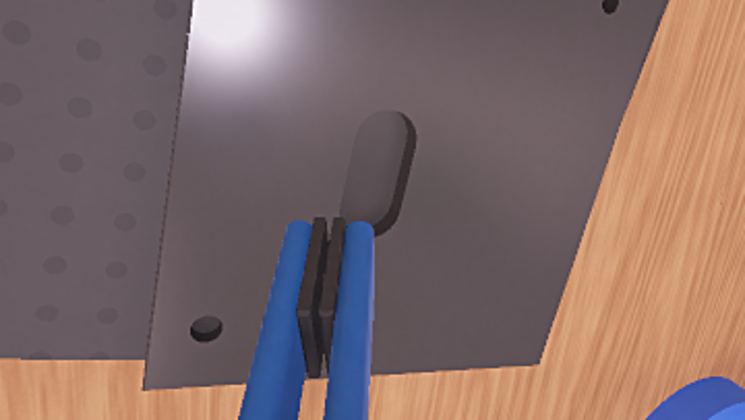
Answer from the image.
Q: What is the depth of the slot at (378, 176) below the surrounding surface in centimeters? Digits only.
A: 0.7
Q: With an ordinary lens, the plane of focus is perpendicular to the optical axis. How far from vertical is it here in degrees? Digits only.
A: 60
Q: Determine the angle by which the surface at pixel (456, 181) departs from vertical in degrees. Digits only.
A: 90
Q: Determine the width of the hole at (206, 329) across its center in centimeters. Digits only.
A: 0.8
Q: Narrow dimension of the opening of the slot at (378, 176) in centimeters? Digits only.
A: 1.8
